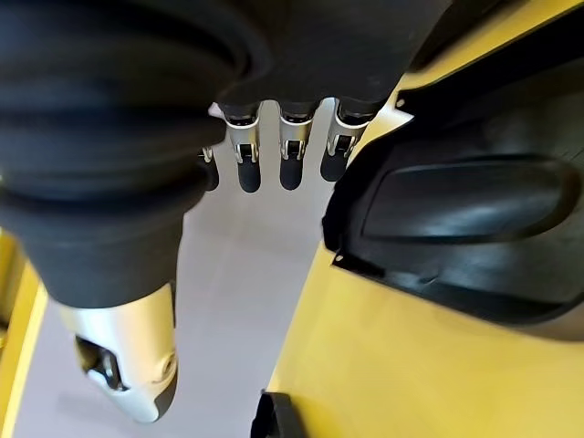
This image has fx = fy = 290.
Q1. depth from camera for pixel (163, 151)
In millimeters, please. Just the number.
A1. 53

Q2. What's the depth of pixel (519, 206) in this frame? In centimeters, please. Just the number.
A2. 19.4

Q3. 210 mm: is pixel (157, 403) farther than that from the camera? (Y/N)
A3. N

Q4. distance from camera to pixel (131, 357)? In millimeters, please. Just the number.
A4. 71

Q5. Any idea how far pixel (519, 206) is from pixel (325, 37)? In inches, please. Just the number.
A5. 7.9

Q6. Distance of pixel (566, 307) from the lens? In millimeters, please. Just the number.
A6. 150

